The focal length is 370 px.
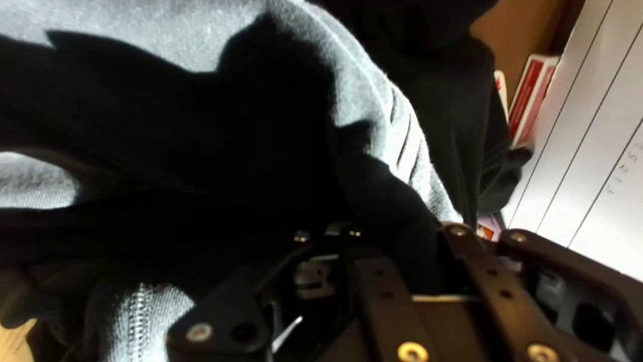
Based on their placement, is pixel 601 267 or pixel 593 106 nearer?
pixel 601 267

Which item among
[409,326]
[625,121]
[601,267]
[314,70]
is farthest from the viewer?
[625,121]

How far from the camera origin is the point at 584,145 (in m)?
0.293

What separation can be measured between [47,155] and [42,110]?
0.78 inches

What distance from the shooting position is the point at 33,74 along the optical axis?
0.141m

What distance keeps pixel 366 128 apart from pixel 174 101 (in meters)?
0.082

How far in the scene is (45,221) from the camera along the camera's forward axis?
158 mm

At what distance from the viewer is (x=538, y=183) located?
336 millimetres

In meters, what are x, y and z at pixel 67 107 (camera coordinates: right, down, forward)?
(-0.102, -0.030, 0.147)

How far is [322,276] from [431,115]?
0.460ft

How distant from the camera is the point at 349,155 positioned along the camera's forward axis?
0.151 meters

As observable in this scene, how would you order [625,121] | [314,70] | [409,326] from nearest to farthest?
1. [409,326]
2. [314,70]
3. [625,121]

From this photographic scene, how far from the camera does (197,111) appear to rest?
159mm

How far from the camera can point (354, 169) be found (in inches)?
5.86

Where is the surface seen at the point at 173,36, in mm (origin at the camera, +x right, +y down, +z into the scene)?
(-59, -58, 146)

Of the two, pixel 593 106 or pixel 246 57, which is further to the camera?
pixel 593 106

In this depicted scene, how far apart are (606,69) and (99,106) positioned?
1.085 feet

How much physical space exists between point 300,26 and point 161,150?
0.078m

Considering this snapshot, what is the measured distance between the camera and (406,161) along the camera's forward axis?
0.167 m

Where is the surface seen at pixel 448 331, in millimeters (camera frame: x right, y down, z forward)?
(29, 35, 86)

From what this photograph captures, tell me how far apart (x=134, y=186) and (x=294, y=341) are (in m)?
0.101

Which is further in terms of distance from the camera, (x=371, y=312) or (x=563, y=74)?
(x=563, y=74)

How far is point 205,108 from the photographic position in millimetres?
160
